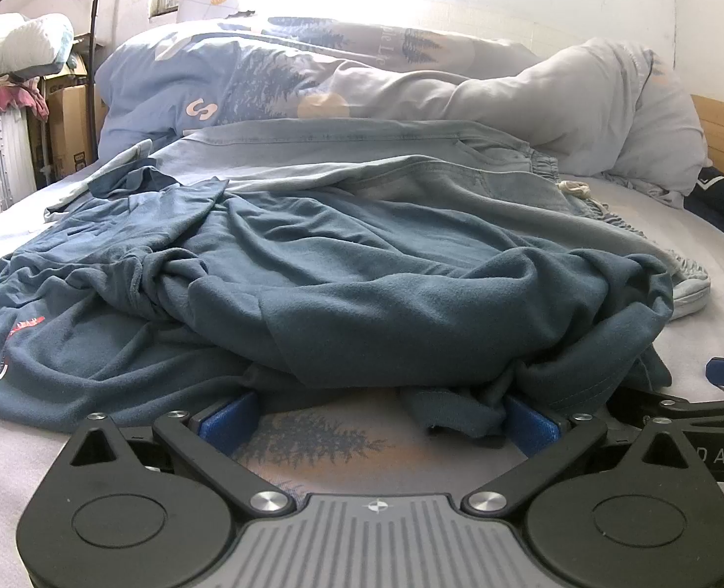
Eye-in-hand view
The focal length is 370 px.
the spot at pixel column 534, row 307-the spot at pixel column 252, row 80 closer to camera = spot at pixel column 534, row 307
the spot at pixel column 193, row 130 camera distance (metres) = 0.55
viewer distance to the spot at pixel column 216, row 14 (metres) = 0.82
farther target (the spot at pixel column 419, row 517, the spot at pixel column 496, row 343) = spot at pixel column 496, row 343
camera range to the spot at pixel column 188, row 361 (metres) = 0.15
